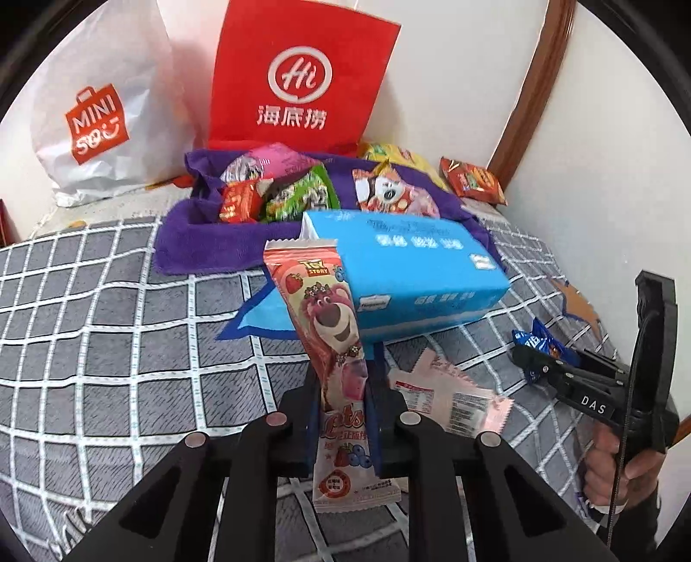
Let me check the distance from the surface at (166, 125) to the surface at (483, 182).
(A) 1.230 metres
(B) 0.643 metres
B
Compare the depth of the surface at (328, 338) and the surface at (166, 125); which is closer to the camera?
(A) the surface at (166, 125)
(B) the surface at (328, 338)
B
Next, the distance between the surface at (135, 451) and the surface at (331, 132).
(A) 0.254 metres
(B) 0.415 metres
B
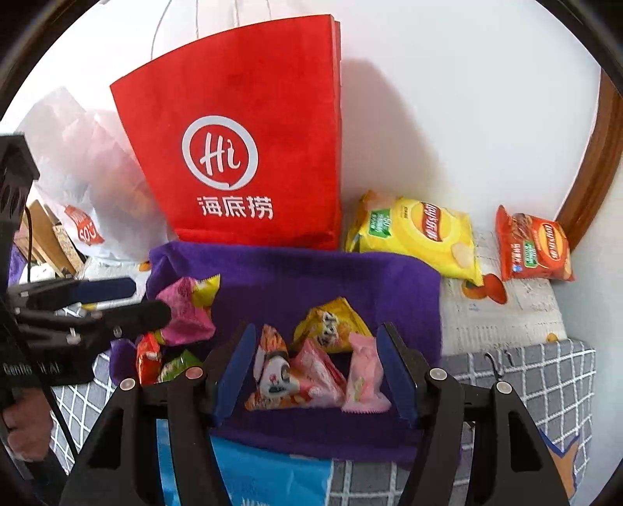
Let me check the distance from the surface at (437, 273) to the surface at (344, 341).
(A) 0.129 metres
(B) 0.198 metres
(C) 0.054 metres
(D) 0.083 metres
A
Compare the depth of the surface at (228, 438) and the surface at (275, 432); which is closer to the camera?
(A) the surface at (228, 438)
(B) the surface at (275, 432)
A
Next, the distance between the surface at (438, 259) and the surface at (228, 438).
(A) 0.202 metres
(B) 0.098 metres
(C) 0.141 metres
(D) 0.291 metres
D
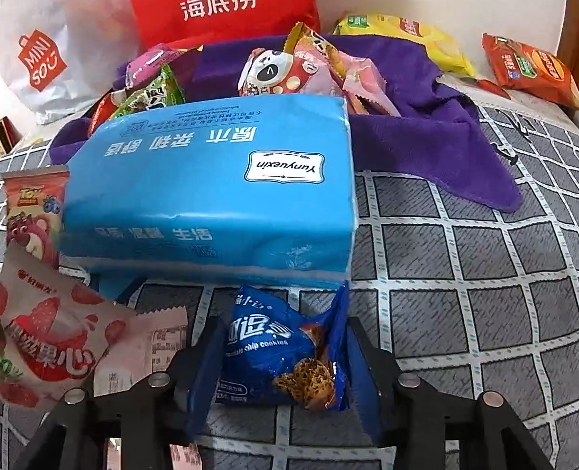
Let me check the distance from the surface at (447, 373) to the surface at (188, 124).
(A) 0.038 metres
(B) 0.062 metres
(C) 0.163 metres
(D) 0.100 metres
C
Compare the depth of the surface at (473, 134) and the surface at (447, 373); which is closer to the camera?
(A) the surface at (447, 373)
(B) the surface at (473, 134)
A
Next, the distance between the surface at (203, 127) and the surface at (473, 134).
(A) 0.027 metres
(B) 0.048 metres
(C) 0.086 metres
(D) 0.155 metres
D
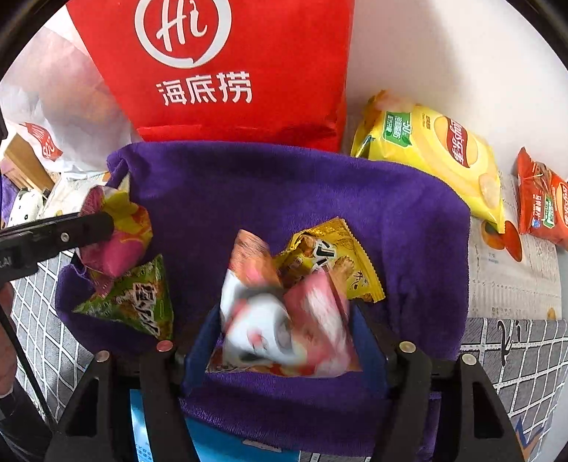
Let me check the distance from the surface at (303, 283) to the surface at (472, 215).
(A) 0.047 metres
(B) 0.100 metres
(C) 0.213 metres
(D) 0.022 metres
C
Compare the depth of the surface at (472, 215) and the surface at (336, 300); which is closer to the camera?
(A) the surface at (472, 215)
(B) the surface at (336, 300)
B
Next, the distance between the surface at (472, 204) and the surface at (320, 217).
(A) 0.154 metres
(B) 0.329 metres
A
